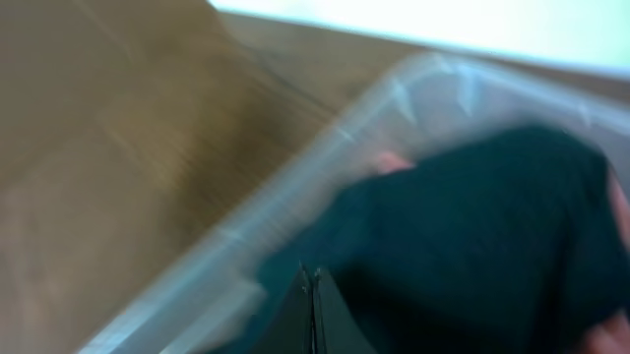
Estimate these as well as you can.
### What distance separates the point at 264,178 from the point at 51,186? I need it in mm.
About 460 millimeters apart.

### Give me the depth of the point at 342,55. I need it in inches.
Maybe 17.6 inches.

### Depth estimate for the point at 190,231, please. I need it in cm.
About 37.2 centimeters from the camera.

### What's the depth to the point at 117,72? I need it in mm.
Depth: 670 millimeters.

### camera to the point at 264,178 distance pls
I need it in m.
That's 0.373 meters.

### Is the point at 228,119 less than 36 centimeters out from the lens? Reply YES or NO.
NO

